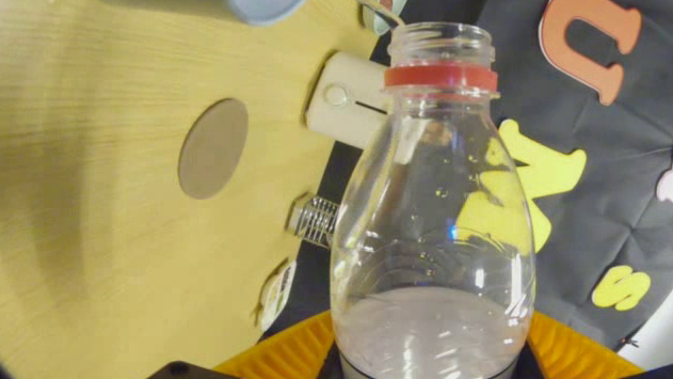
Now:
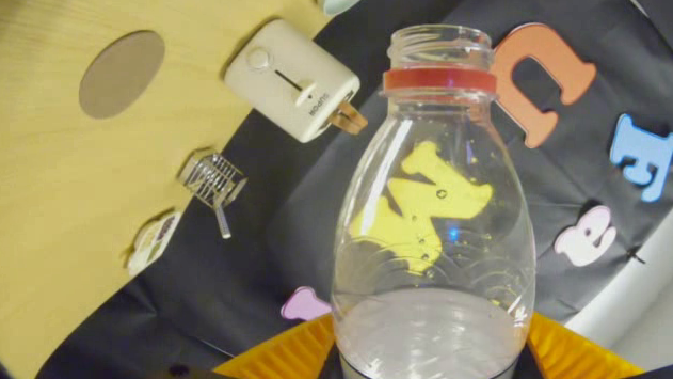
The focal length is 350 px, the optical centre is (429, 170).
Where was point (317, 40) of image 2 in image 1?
[375, 60]
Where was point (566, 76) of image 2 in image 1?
[616, 26]
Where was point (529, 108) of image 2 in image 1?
[593, 66]
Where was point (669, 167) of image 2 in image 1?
out of view
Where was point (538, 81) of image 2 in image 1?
[592, 39]
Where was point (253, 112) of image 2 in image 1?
[340, 148]
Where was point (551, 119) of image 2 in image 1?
[617, 71]
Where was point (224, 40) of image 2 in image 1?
[296, 86]
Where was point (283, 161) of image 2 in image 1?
hidden
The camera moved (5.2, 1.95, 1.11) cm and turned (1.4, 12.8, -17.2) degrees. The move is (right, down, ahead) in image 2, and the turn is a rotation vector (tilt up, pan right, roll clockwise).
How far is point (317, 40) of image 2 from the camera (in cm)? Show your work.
In image 1: (375, 60)
Lens distortion: too large to triangulate
Depth ≈ 71.0 cm
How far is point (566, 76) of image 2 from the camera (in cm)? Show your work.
In image 1: (616, 26)
Lens distortion: too large to triangulate
Depth ≈ 88.2 cm
